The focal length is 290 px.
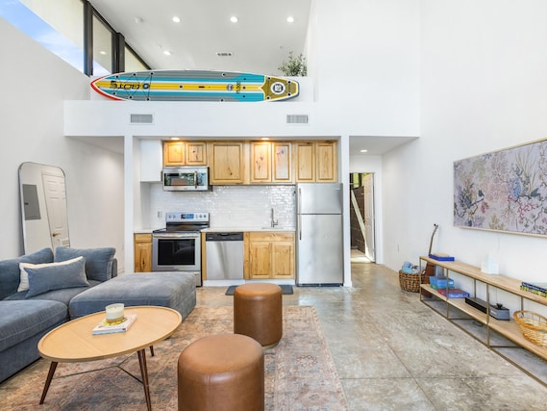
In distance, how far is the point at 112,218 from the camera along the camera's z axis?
580 centimetres

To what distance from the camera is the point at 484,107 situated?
120 inches

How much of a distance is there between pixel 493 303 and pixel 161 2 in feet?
21.5

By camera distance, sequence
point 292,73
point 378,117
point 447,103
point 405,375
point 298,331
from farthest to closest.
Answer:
point 292,73
point 378,117
point 447,103
point 298,331
point 405,375

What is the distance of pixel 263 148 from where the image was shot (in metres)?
4.96

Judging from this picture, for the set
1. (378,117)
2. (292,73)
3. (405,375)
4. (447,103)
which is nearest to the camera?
(405,375)

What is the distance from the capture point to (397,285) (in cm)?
456

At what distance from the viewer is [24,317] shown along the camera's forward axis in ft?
7.59

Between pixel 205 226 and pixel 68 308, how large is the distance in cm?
262

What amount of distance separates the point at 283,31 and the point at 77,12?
3586 millimetres

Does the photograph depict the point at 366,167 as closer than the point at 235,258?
No

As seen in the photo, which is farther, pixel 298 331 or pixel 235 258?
pixel 235 258

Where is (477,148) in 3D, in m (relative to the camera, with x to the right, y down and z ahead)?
(2.32, -0.65, 3.19)

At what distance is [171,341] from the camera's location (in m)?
2.80

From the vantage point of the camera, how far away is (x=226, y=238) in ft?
15.5

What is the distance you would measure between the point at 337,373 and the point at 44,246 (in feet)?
13.3

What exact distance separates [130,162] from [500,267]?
5129mm

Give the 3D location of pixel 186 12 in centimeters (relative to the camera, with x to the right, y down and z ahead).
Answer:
(-156, -350, 530)

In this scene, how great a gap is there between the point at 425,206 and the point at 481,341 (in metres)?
2.18

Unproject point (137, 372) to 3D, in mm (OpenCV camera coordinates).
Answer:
(-1047, 1297, 2283)

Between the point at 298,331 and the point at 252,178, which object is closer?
the point at 298,331

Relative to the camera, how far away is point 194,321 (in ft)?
10.7

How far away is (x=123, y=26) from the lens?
19.1 ft
